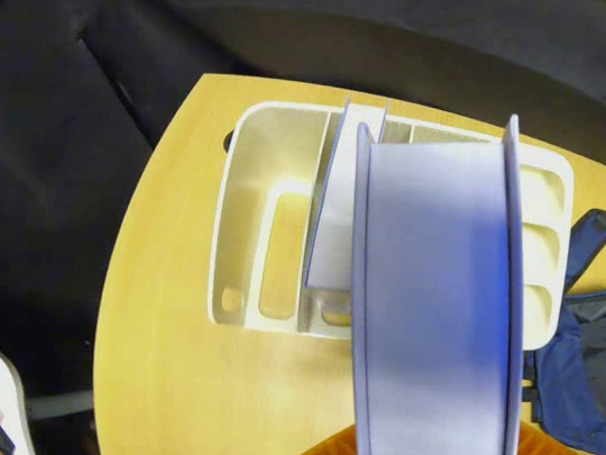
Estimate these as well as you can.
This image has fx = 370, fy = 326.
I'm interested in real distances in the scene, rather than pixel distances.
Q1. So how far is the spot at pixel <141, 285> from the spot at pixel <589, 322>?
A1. 63.7 cm

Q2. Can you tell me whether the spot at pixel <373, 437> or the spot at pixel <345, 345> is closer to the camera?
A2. the spot at pixel <373, 437>

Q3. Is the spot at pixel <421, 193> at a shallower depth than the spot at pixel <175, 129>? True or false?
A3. true

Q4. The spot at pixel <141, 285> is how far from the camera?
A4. 46.4 cm

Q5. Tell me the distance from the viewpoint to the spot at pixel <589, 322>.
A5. 35.4 cm

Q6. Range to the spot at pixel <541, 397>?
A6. 33.3 cm

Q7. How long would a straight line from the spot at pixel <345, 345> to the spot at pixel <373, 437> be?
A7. 34.6 cm

